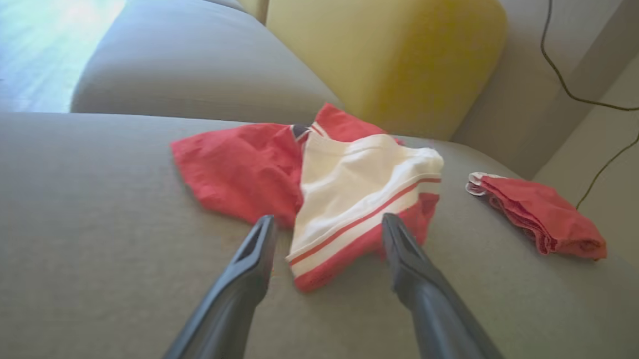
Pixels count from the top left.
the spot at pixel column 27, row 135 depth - 251 mm
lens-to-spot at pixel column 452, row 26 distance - 566 mm
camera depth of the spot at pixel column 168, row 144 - 295 mm
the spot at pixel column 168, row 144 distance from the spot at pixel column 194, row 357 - 286 mm
